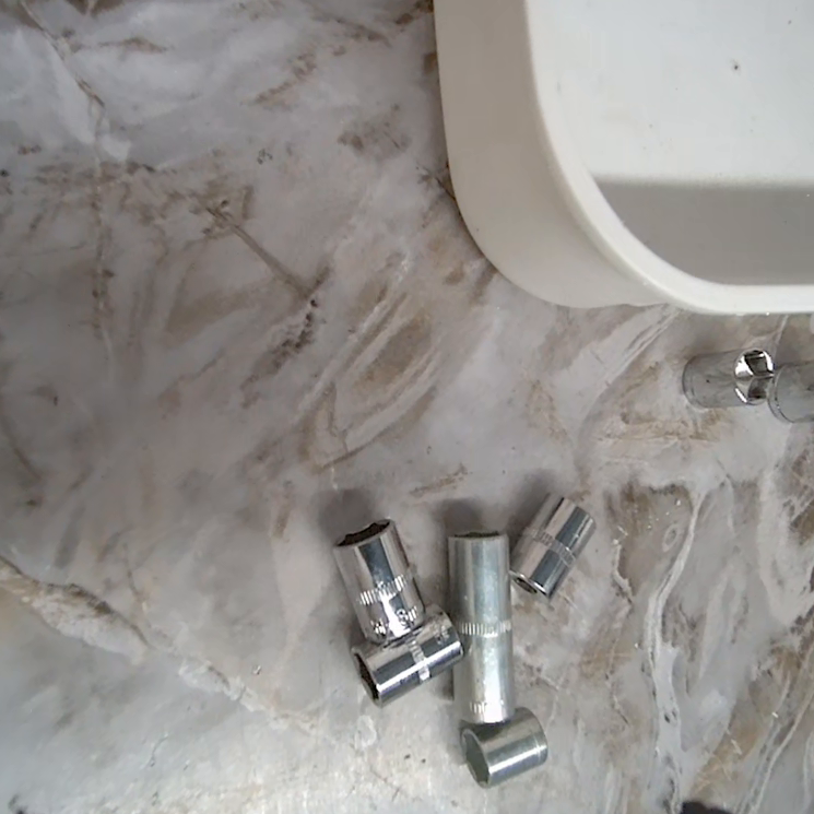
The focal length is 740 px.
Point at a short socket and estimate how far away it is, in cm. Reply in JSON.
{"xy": [558, 529], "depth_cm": 20.7}
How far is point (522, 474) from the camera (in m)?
0.22
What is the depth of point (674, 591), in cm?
23.9
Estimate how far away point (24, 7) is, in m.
0.17
